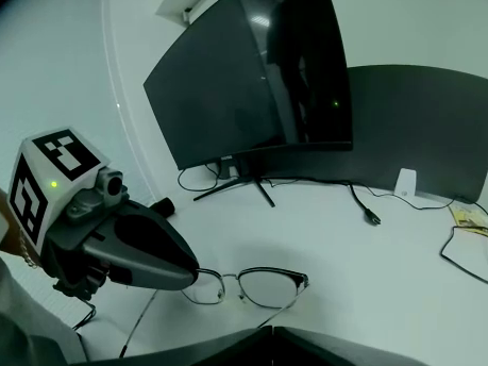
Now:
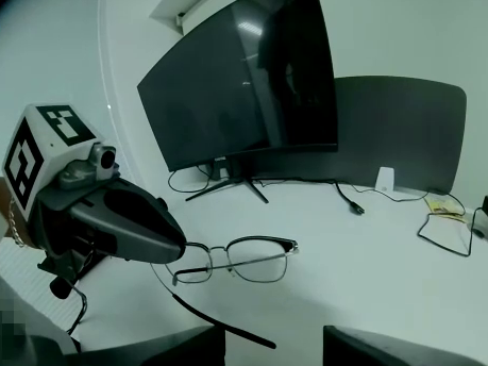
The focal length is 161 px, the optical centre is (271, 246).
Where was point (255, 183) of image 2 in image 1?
[264, 183]
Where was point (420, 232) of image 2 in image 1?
[443, 251]
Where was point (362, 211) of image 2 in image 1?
[377, 221]
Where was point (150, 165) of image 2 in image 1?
[160, 164]
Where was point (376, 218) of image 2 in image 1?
[395, 231]
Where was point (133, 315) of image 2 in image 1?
[133, 327]
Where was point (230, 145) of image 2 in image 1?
[240, 142]
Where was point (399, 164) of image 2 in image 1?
[421, 166]
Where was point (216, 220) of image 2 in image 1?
[221, 226]
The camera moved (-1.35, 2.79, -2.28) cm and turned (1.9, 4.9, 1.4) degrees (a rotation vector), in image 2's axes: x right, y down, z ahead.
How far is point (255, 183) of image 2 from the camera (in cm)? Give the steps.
In image 1: (264, 183)
Lens distortion: small
With the camera's turn undone = (264, 183) rotated by (-1.9, -4.9, -1.4) degrees = (249, 189)
Parallax in x = 249 − 255 = -6 px, too small to triangulate
Depth by eye ≈ 51.6 cm
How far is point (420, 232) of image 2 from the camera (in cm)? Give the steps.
In image 1: (443, 251)
Lens distortion: too large to triangulate
Depth by eye ≈ 20.7 cm
